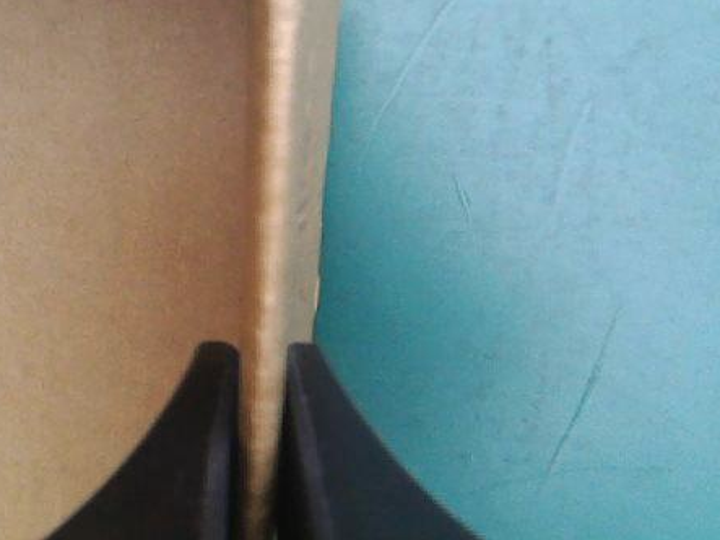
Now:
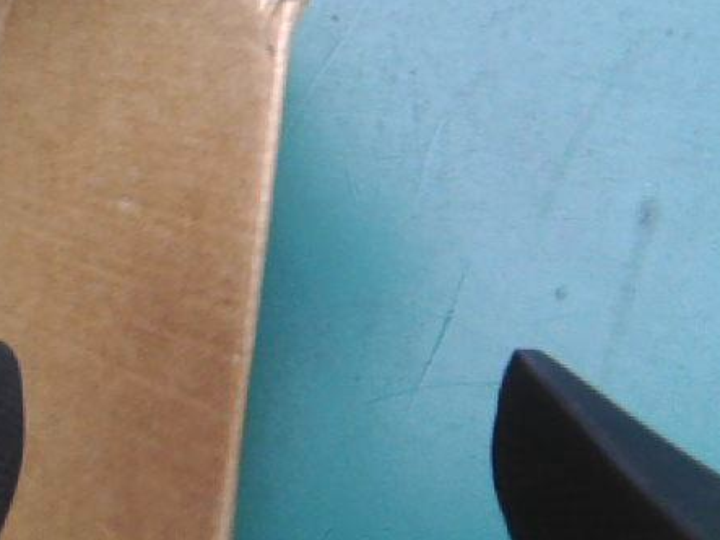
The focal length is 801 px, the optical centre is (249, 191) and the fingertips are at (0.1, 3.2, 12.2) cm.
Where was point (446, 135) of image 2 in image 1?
[592, 126]
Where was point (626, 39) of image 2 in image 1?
out of view
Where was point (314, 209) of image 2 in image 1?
[410, 226]
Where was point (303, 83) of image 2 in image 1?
[399, 59]
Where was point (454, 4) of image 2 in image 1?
out of view
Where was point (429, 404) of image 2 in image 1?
[565, 495]
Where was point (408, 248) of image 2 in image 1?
[538, 279]
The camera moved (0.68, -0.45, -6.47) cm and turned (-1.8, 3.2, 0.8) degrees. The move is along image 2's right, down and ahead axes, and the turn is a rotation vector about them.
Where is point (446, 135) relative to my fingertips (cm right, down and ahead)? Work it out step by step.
In image 1: (592, 126)
Lens distortion: small
Without the rotation = (592, 126) rotated by (1.8, -3.2, -0.8) degrees = (540, 98)
Shift in x = 540 - 446 = 94 px
Pixels from centre = 540 - 249 = 291 px
Depth = (focal length * move right - pixels from centre * move ahead) / shift = (801 * 0.68 - 291 * (-6.47)) / 94 = (544.68 - (-1882.77)) / 94 = 2427.45 / 94 = 25.8 cm
Right of the camera = (x - centre x) * depth / focal length = (446 - 249) * 25.8 / 801 = 6.3 cm
Down from the camera = (y - centre y) * depth / focal length = (135 - 191) * 25.8 / 801 = -1.8 cm
From the fingertips = (right, down, depth) - fingertips = (6.3, -1.8, 25.8) - (0.1, 3.2, 12.2) = (6.2, -5.0, 13.6) cm
Between the fingers? no
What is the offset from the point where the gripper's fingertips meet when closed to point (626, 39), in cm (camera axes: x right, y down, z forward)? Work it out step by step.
In image 1: out of view, so can't triangulate
Depth by eye ≈ 25.7 cm
Right of the camera = (x - centre x) * depth / focal length = (626 - 249) * 25.7 / 801 = 12.1 cm
Down from the camera = (y - centre y) * depth / focal length = (39 - 191) * 25.7 / 801 = -4.9 cm
From the fingertips = (right, down, depth) - fingertips = (12.1, -4.9, 25.7) - (0.1, 3.2, 12.2) = (12.0, -8.1, 13.5) cm
Between the fingers? no
